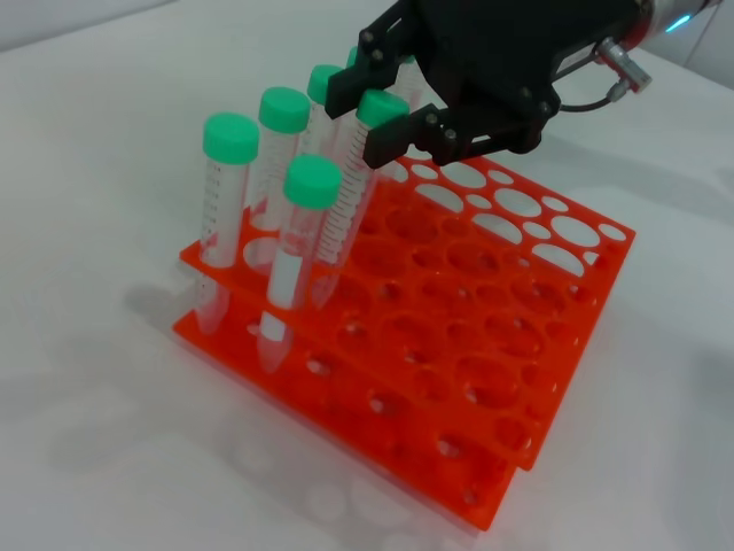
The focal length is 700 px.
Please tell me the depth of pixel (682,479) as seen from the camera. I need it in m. 0.352
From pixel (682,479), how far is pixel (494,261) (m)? 0.143
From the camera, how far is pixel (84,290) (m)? 0.339
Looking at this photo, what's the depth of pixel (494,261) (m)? 0.367
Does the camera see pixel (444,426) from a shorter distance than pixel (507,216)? yes
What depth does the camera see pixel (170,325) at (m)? 0.338
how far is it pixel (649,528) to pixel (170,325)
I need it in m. 0.243
